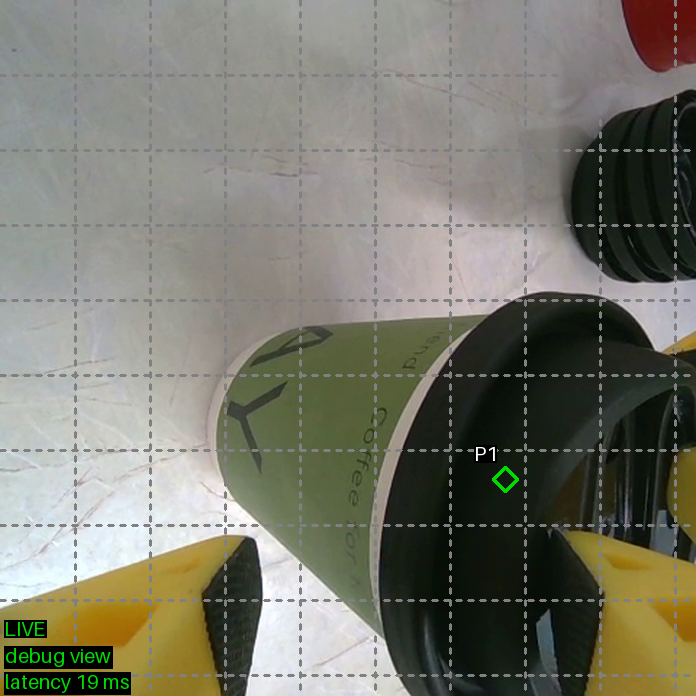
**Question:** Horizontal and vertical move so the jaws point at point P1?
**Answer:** Right by 1.6 centimetres, up by 1.7 centimetres.

